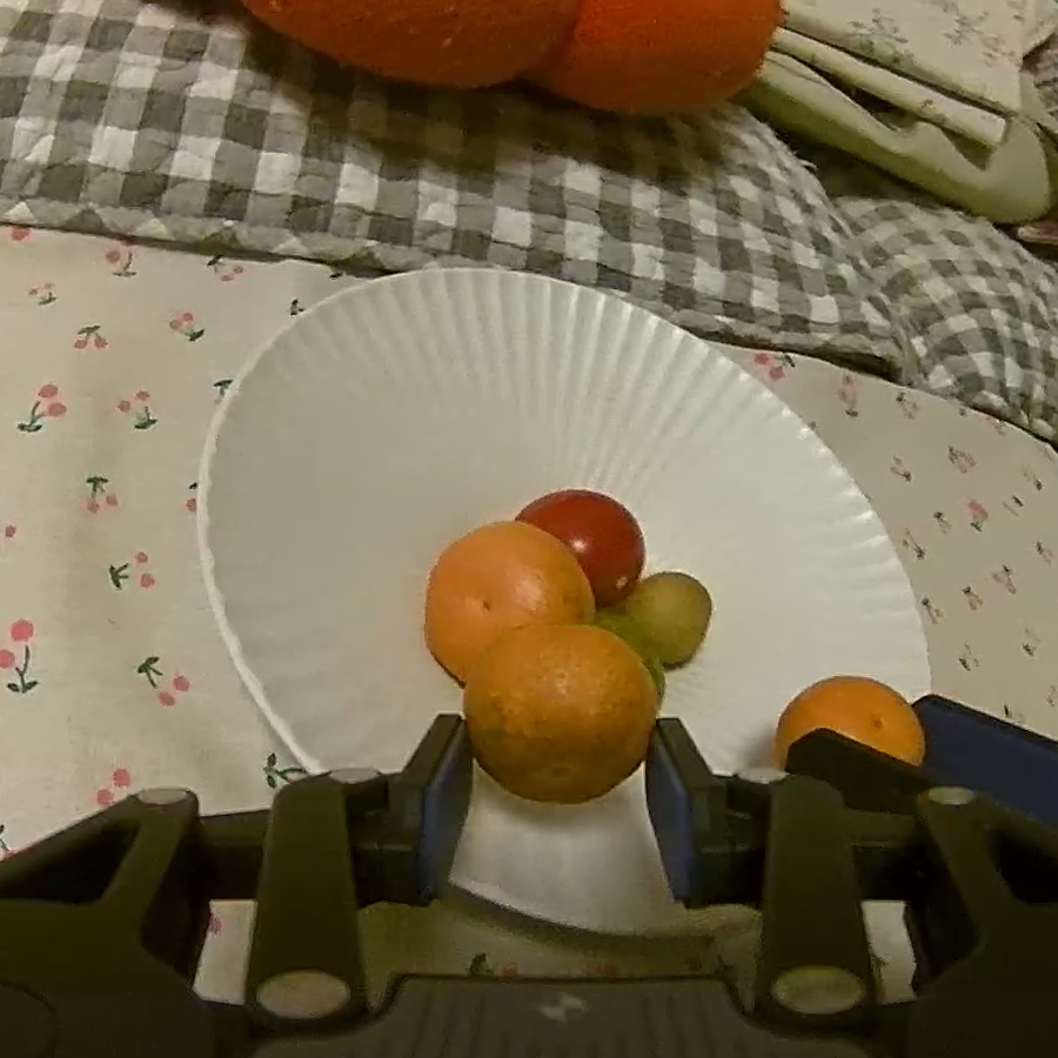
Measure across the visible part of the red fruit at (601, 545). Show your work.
Physical span ≈ 3.3 cm
Endpoints: (553, 494), (635, 581)
Span in the image = √((635 - 553)² + (581 - 494)²) = 120 px
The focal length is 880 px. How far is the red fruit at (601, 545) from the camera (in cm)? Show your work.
Distance from the camera = focal length · physical span / span in the image = 880 · 3.3 / 120 = 24.2 cm
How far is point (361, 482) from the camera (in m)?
0.232
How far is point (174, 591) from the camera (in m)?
0.209
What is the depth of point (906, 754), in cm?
17.9
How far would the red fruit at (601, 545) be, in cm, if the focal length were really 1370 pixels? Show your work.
Distance from the camera = focal length · physical span / span in the image = 1370 · 3.3 / 120 = 37.7 cm
